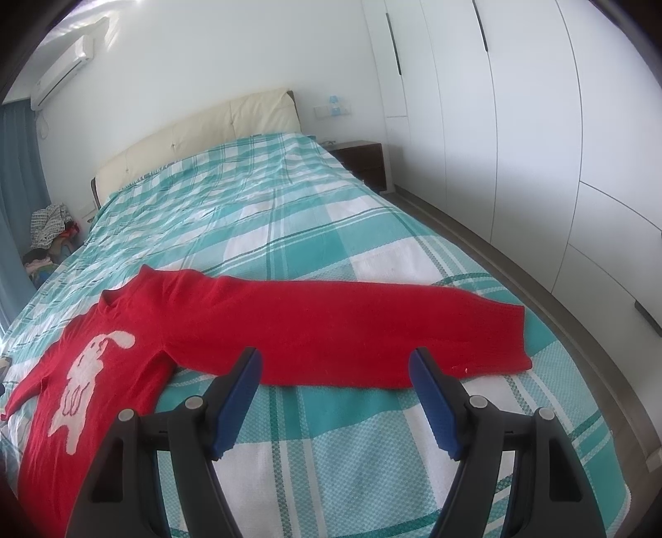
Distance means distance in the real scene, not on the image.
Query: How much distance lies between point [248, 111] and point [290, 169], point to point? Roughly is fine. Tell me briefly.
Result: Just about 3 feet.
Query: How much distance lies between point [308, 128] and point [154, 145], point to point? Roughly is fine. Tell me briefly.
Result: Just about 4 feet.
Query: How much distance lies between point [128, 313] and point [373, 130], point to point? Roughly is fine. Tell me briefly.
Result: Just about 6 feet.
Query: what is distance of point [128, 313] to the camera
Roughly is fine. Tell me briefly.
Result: Point [128, 313] sits about 1 foot away.
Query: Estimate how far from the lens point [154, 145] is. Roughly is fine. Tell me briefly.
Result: Around 4 feet.
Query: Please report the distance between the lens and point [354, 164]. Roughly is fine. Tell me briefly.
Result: 5 feet or so.
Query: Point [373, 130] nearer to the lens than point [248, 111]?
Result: no
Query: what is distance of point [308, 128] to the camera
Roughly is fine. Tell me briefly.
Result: Roughly 5 feet.
